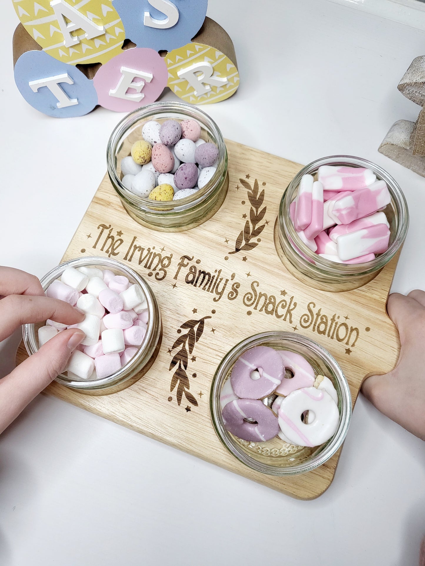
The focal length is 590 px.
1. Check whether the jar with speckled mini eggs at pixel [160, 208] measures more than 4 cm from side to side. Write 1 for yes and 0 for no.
1
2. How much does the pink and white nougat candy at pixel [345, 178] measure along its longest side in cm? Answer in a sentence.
The actual length of the pink and white nougat candy at pixel [345, 178] is close to 4.2 cm.
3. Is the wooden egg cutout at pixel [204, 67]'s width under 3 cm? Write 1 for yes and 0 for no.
0
